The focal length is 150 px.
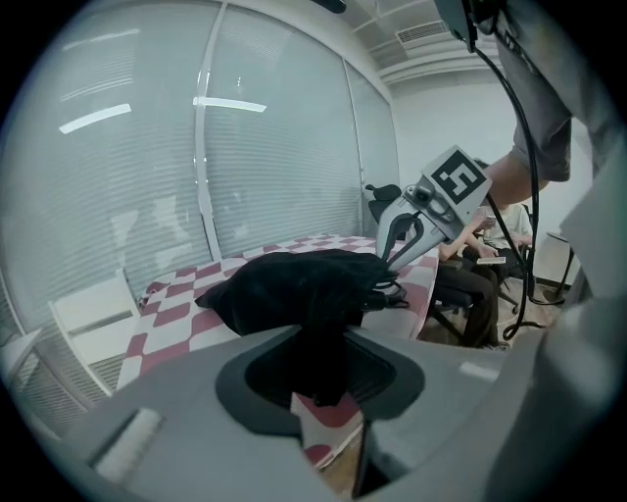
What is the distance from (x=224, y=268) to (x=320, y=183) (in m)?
0.67

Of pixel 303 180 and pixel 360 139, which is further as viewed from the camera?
pixel 360 139

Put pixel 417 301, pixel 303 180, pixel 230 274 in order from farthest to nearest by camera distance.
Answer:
pixel 303 180, pixel 230 274, pixel 417 301

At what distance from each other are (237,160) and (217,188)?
5.60 inches

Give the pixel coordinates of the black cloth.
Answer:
(323, 367)

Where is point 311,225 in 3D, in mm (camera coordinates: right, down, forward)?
(-24, -150, 809)

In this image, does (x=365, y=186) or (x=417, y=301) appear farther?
(x=365, y=186)

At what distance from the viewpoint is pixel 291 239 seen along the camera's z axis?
737 mm

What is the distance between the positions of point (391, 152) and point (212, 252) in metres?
1.97

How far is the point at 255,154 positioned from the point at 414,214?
2.102ft

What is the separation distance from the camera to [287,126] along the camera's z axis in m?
0.60

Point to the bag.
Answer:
(295, 284)

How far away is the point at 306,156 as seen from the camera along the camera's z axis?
703mm

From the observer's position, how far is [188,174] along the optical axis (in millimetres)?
387

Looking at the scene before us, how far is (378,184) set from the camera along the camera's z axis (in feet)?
4.19

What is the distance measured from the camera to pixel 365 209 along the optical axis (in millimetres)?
1165

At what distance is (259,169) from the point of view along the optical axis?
0.56 m

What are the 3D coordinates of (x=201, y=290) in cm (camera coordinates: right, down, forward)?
(-28.5, 9.4, 31.0)

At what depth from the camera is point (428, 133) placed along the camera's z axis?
129.1 cm
